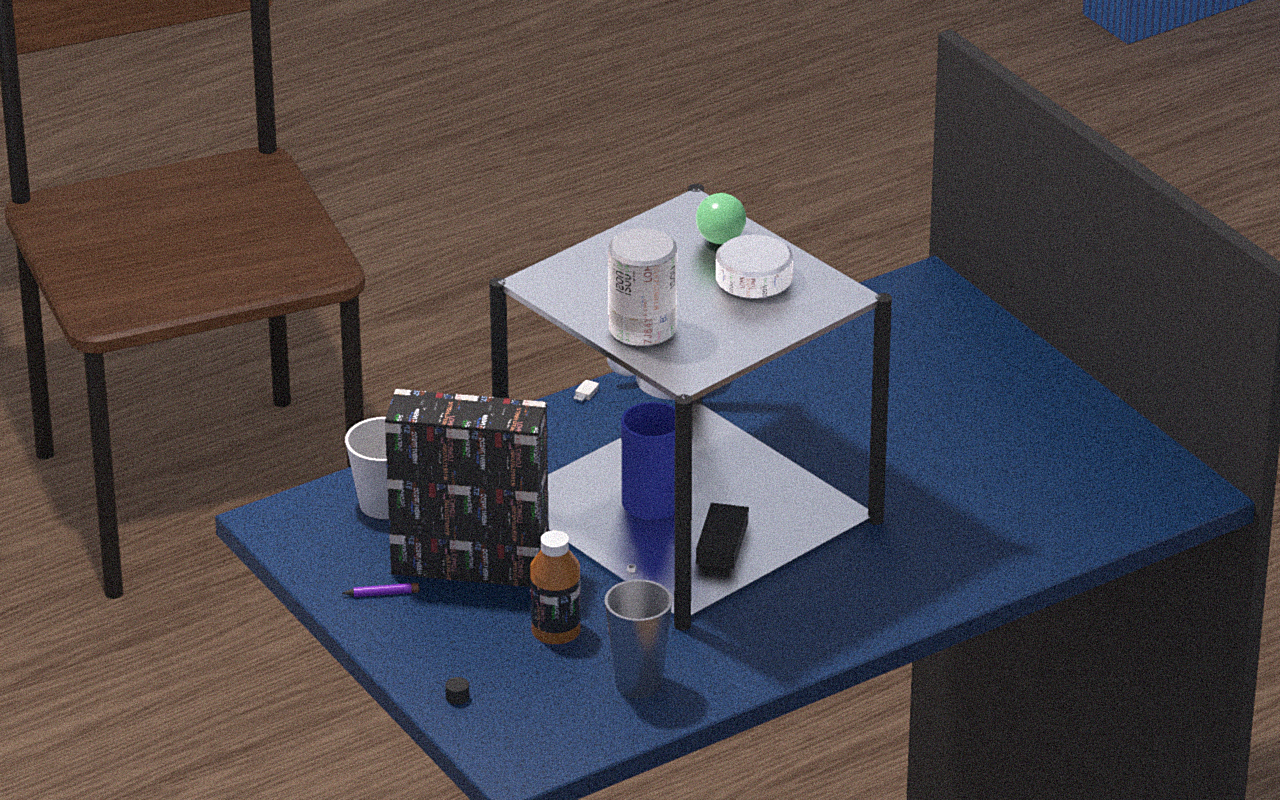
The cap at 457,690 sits 4.79 meters from the camera.
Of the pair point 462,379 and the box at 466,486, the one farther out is point 462,379.
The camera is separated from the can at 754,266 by 4.89 meters.
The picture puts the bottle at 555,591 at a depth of 4.85 meters.
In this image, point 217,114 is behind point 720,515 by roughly 2.63 meters.
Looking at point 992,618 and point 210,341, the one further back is point 210,341.
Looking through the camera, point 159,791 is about 6.16 meters away.
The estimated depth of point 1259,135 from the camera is 7.59 meters.
